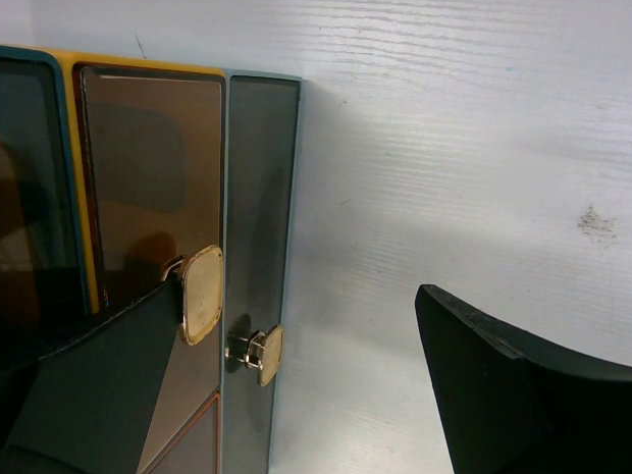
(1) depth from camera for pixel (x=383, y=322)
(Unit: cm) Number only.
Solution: 26.2
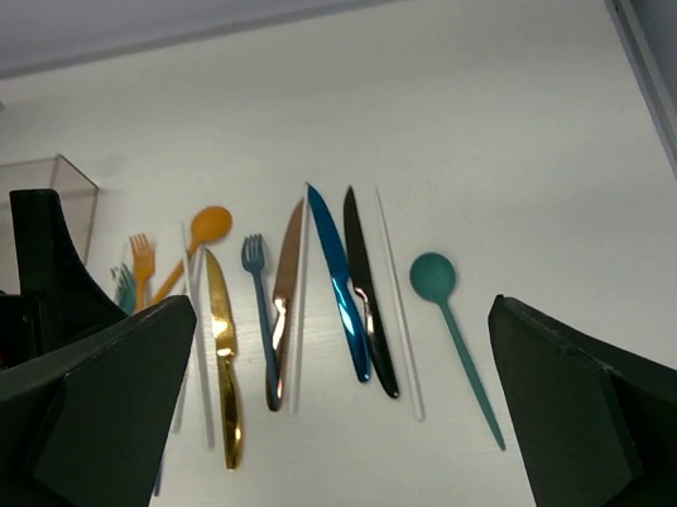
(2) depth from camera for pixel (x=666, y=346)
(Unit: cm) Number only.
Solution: 41.2
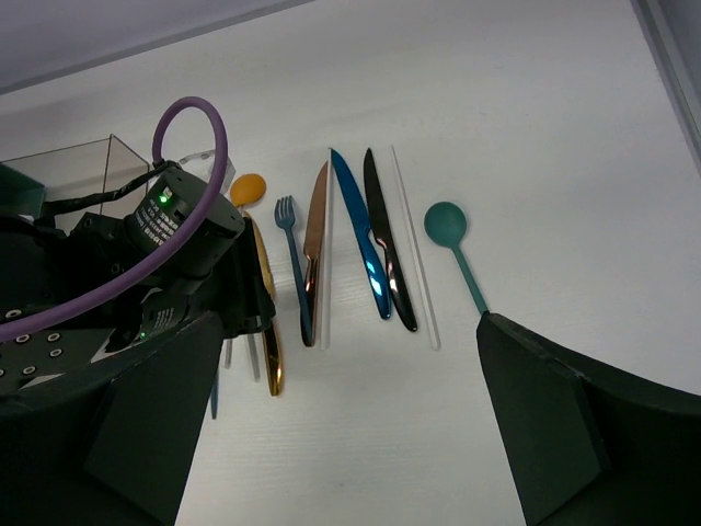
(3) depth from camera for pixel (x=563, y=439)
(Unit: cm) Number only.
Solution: 8.8
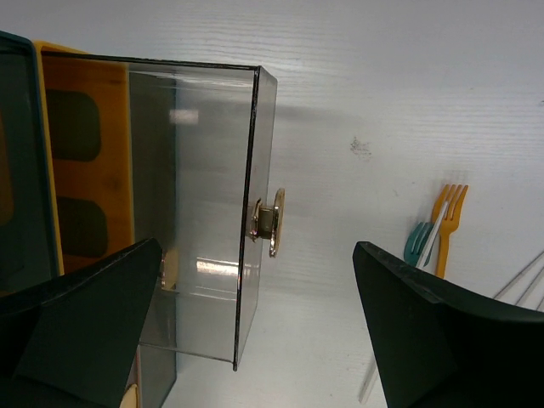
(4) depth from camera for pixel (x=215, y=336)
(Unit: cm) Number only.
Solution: 36.0
